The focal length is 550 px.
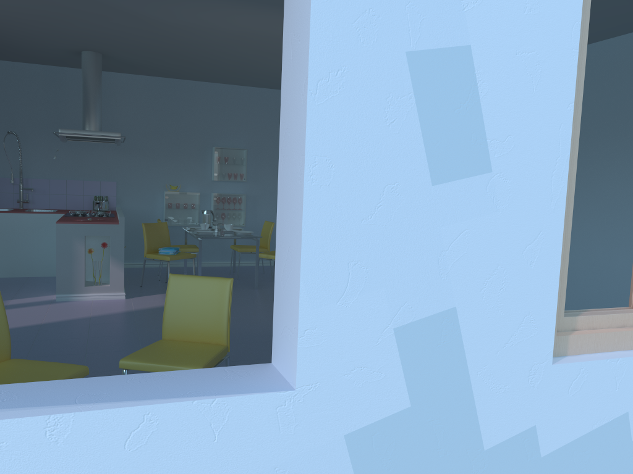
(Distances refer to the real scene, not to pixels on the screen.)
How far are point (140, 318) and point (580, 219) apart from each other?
12.4 ft

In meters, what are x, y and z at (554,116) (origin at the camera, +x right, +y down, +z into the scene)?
(0.63, -0.32, 1.45)

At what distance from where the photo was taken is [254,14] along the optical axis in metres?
4.30

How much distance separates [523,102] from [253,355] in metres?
2.82

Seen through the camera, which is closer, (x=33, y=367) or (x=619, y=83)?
(x=33, y=367)

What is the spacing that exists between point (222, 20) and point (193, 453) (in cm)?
402

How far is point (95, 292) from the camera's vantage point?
207 inches

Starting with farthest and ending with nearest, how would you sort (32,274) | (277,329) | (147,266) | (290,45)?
(147,266) > (32,274) > (277,329) > (290,45)

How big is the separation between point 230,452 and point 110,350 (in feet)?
9.24

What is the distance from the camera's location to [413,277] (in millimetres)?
1347

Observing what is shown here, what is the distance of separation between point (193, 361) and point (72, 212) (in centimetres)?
464

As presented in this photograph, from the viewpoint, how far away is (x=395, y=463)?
1384 millimetres

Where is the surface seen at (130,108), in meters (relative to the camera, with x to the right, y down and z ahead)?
(-2.38, -1.65, 7.04)

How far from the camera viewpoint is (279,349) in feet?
4.56

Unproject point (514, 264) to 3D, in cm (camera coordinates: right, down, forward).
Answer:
(53, 7, 145)

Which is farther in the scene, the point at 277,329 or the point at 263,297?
the point at 263,297

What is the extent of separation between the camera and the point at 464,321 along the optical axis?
141 centimetres

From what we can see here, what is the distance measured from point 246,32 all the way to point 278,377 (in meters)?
4.12

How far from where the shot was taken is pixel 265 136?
770 centimetres

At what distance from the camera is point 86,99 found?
585cm

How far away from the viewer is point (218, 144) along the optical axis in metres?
7.48

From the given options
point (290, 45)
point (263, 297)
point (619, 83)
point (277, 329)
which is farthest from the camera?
point (263, 297)

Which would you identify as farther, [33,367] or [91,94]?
[91,94]
